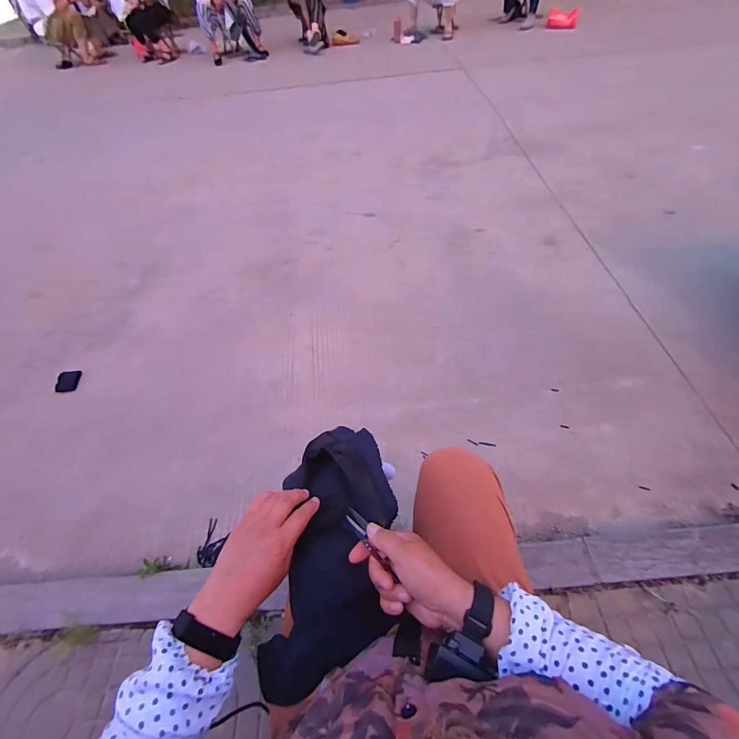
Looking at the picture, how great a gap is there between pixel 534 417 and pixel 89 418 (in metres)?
1.681

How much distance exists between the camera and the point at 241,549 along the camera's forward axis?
0.410m

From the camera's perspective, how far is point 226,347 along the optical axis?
144.4cm

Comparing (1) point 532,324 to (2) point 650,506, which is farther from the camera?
(1) point 532,324

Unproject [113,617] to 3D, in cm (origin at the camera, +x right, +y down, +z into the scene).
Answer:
(-63.0, 61.2, 82.5)

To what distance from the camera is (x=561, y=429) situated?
1.180 metres

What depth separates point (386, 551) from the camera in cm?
40.9

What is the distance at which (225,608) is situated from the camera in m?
0.367

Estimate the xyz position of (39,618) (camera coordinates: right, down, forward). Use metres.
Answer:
(-0.807, 0.609, 0.818)

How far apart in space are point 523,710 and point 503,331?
1.329 m

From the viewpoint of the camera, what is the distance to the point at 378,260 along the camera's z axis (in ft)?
5.718

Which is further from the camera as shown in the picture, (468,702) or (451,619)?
(451,619)

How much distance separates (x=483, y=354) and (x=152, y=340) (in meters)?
1.376

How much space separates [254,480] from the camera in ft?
3.778

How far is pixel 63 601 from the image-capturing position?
828mm

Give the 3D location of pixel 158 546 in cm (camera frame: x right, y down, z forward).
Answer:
(-65.8, 55.2, 104.6)

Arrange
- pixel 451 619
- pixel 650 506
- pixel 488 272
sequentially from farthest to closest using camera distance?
pixel 488 272
pixel 650 506
pixel 451 619

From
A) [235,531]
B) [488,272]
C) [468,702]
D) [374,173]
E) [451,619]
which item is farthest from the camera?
[374,173]

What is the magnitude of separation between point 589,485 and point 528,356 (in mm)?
503

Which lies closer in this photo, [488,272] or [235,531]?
[235,531]

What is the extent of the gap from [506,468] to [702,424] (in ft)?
2.285

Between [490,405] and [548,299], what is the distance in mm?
606

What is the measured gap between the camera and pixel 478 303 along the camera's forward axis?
1.548m
